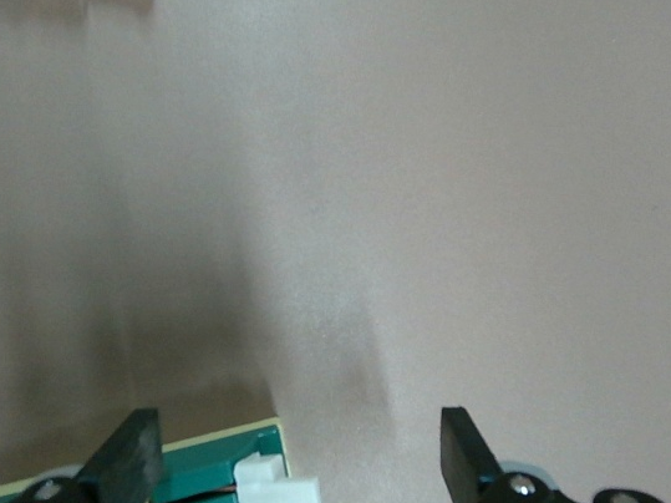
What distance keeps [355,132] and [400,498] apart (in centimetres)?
17.4

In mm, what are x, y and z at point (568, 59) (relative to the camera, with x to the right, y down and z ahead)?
(129, -107, 267)

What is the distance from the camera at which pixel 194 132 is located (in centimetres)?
22.5

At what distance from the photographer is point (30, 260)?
20.5 centimetres

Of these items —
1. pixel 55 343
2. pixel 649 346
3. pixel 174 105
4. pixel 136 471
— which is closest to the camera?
pixel 136 471

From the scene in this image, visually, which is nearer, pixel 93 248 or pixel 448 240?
pixel 93 248

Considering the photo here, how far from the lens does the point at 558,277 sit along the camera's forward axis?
24.6 centimetres

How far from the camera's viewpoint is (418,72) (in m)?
0.250

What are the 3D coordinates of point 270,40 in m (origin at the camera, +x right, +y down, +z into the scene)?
(-0.032, -0.105, 0.239)

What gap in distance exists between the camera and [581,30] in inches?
10.69

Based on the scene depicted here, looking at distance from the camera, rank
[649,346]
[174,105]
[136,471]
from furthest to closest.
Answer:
[649,346]
[174,105]
[136,471]

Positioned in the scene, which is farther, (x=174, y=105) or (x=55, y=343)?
(x=174, y=105)

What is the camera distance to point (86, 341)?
0.669 feet

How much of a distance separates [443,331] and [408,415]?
0.139ft

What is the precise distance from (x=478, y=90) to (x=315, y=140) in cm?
9.3

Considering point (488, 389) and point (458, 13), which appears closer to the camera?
point (488, 389)

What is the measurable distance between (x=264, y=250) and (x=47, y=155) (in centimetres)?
10.5

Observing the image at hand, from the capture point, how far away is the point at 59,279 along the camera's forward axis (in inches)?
8.10

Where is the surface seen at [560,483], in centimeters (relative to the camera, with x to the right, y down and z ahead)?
(10.9, 11.2, 23.0)

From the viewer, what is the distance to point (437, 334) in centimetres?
23.1

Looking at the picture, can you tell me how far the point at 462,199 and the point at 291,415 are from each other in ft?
0.436

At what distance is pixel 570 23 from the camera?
0.271m

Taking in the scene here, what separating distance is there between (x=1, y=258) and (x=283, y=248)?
0.121 m
